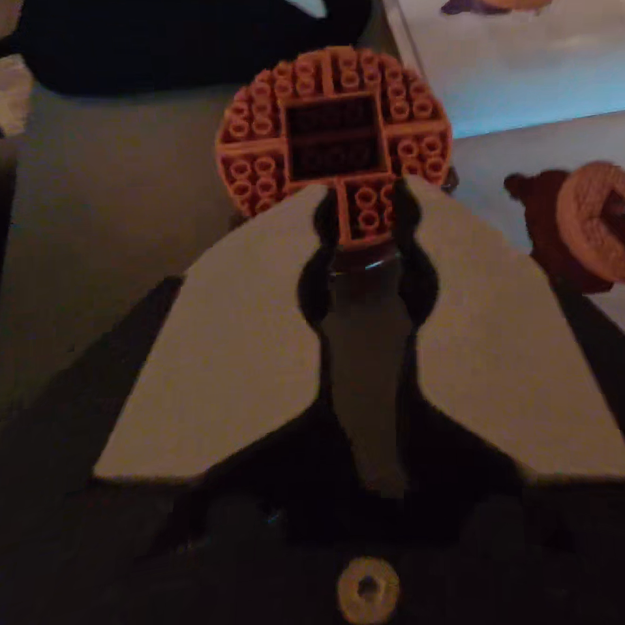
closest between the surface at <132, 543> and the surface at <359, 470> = the surface at <132, 543>
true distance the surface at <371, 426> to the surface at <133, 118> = 19cm
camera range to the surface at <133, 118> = 26cm
